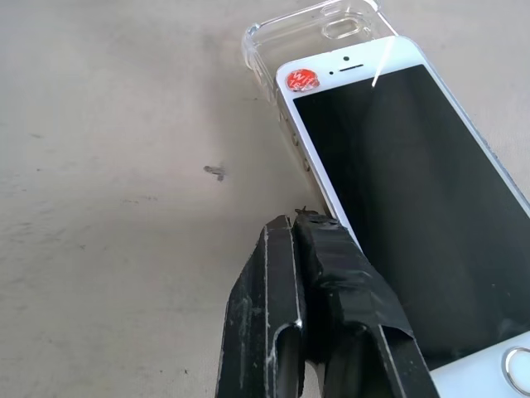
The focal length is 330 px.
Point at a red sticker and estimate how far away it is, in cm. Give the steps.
Pixel: (302, 79)
Opposite edges: (286, 84), (316, 76)
Span in pixels = sqrt((316 - 286)^2 + (84 - 76)^2) = 31 px
Actual span: about 1.1 cm
Distance from the camera = focal length * actual span / span in pixels = 330 * 1.1 / 31 = 11.7 cm
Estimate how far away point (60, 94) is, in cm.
12.9
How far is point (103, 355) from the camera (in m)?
0.09
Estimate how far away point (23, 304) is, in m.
0.10
